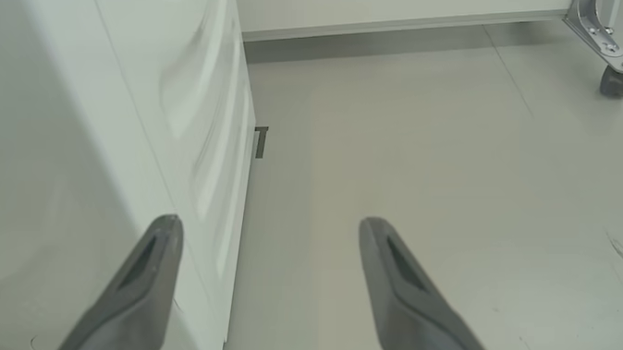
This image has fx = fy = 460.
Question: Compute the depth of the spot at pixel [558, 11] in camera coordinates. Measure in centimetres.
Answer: 92.3 cm

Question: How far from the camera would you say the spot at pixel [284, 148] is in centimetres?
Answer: 75.4 cm

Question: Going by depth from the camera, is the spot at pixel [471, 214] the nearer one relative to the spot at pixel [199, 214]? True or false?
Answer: false

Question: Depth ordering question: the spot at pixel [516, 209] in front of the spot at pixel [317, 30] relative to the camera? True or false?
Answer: true

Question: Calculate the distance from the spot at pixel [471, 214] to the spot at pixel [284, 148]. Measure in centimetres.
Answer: 30.1 cm

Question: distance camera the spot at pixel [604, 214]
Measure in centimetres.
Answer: 63.7 cm

